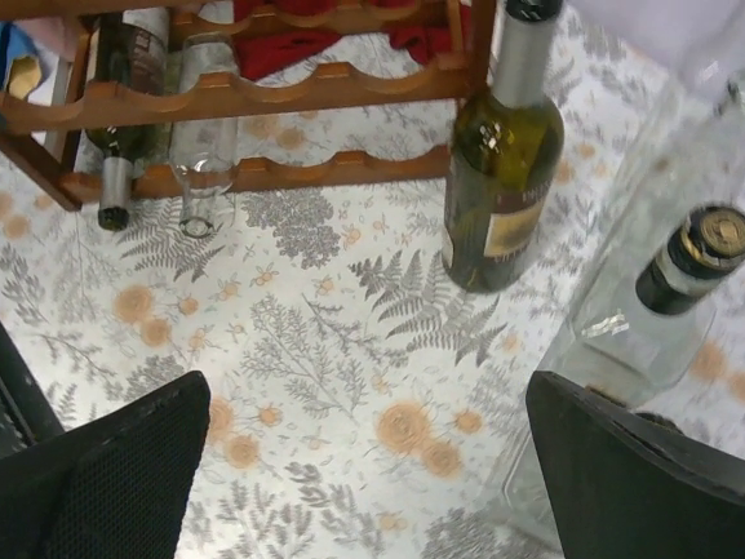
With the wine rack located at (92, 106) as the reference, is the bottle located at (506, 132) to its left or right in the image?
right
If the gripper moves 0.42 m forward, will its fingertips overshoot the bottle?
Yes.
